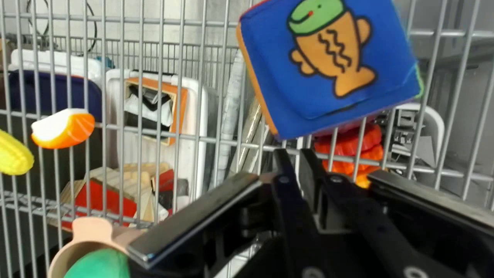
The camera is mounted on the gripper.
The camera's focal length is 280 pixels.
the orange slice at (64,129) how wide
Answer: about 1.3 inches
